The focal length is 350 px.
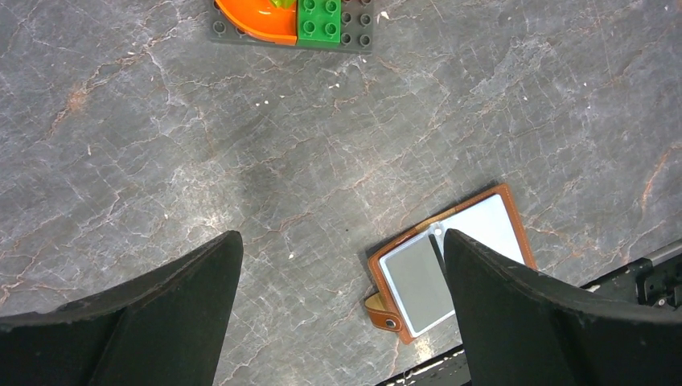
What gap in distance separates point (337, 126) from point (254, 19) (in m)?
0.102

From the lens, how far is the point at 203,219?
0.285 m

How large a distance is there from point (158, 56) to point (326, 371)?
1.010 ft

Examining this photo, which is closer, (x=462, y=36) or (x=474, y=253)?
(x=474, y=253)

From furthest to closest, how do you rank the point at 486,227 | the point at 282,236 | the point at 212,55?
the point at 486,227 > the point at 282,236 > the point at 212,55

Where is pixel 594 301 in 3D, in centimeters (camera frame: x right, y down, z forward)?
(5.5, 2.4, 7.6)

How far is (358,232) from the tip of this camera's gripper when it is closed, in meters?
0.170

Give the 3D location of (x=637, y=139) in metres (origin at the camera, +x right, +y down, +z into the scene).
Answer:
(0.320, -0.060, 0.378)

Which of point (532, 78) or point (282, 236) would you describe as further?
point (532, 78)

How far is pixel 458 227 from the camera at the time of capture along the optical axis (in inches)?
12.94

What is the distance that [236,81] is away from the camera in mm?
274

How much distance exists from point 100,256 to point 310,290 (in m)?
0.171

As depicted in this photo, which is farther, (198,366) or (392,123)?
(392,123)

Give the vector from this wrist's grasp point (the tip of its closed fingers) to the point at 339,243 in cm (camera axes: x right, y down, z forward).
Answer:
(-0.4, 2.6, 16.6)

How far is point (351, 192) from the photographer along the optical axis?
31.1cm

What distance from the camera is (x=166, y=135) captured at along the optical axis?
0.268 metres

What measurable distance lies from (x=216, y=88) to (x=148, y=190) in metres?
0.097

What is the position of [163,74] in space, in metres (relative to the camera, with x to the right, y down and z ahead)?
(-0.139, -0.091, 0.262)

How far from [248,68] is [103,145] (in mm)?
123

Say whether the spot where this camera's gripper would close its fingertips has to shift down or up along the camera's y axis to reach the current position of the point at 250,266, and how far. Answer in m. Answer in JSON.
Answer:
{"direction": "down", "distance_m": 0.044}

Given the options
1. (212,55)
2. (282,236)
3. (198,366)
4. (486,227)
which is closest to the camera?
(198,366)

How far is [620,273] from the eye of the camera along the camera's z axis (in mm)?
404

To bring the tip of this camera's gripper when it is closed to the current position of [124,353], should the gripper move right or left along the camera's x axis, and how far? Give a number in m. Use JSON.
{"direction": "left", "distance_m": 0.043}

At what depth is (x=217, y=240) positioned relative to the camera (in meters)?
0.129

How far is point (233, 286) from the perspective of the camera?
13.7 cm

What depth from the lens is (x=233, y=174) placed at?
28.5 centimetres
